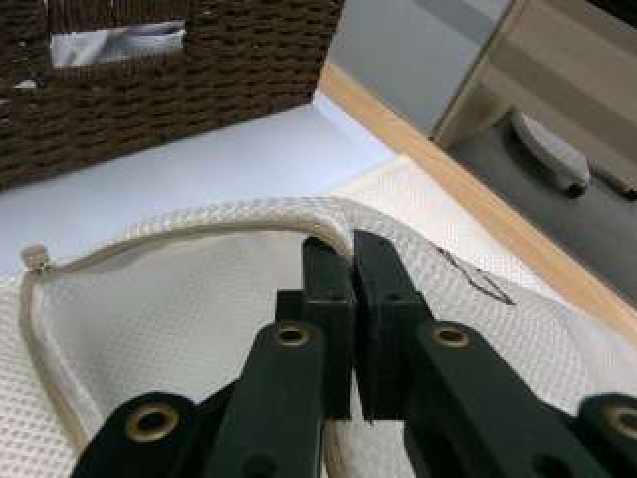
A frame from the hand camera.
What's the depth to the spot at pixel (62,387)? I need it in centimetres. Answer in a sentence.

The distance between the lens and the spot at pixel (62,387) is 18.6 cm.

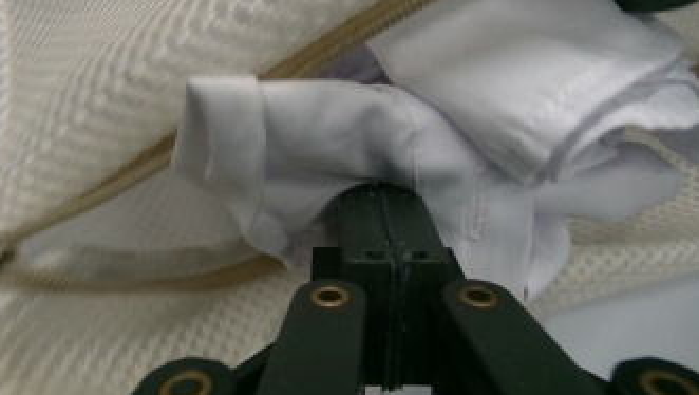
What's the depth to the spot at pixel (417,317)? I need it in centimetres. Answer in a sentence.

The distance between the lens and the spot at pixel (417,317) is 7.7 cm.

